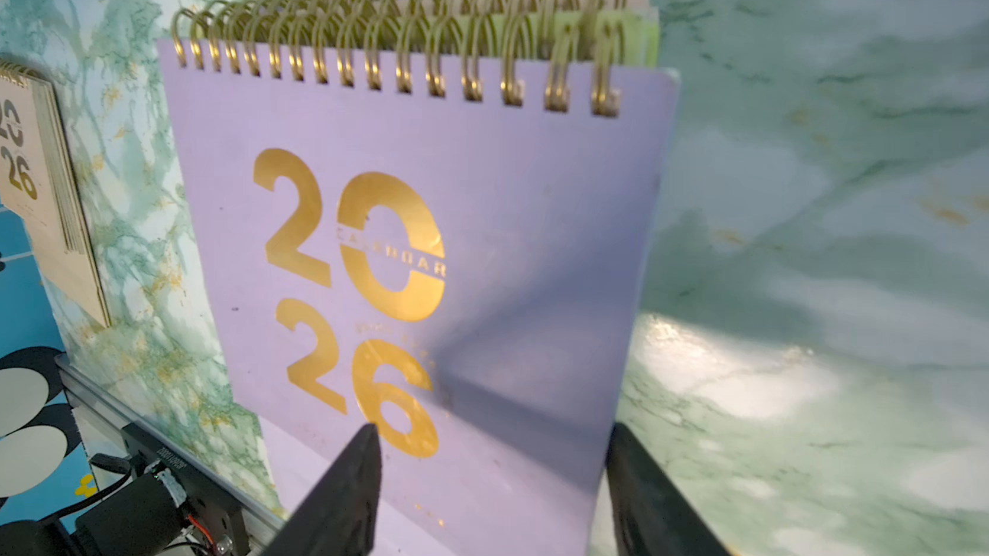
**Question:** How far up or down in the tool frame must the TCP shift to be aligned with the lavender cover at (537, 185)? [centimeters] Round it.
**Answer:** up: 6 centimeters

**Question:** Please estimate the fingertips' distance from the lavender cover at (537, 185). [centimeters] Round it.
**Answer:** 6 centimeters

